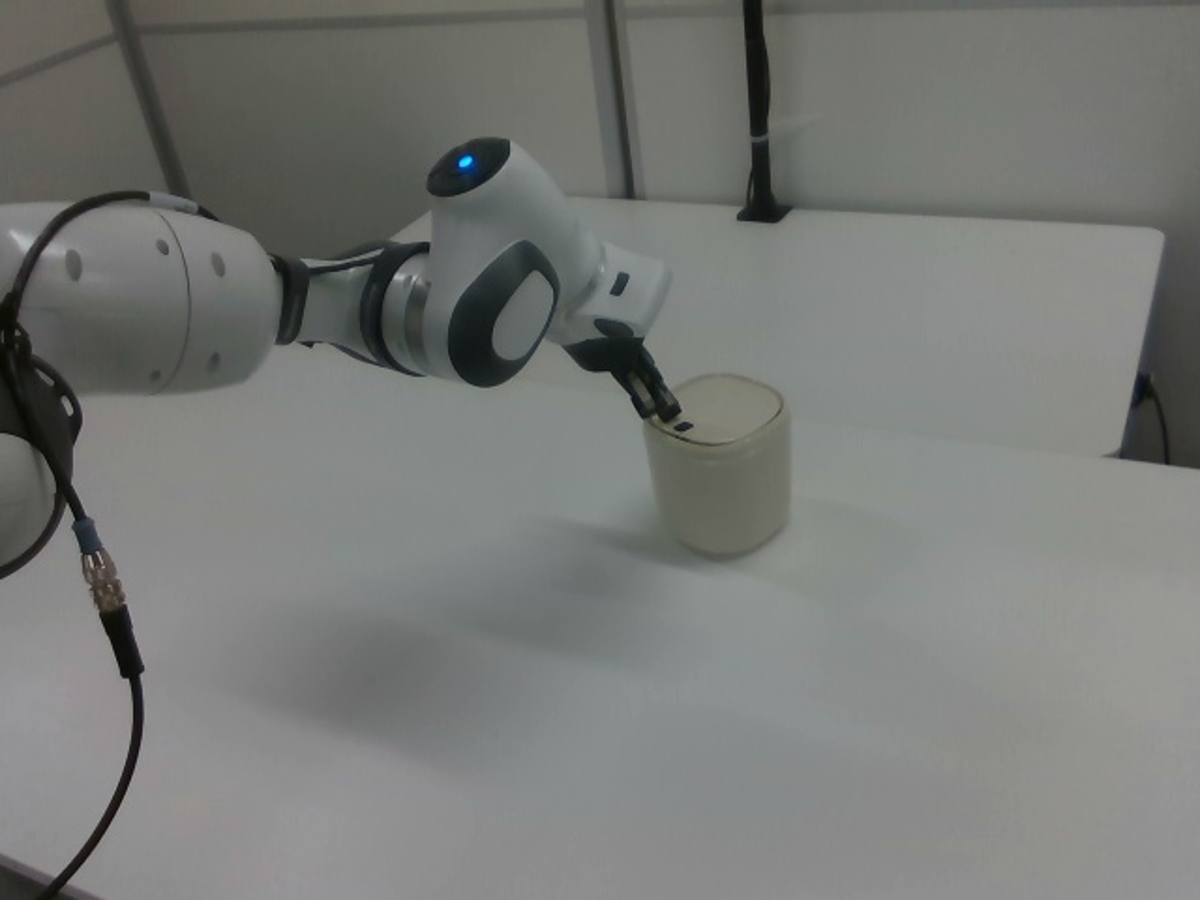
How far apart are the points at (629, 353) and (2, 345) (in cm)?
52.8
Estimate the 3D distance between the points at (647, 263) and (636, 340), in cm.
8.5
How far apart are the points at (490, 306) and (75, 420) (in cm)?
31.3
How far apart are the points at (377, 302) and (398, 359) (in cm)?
4.5
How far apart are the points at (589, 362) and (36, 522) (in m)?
0.515
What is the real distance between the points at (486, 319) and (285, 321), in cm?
14.6
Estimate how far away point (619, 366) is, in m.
0.977
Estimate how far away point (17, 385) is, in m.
0.542
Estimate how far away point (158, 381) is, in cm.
64.5
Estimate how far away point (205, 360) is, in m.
0.649
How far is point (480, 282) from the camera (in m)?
0.816
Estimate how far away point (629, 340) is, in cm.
96.5
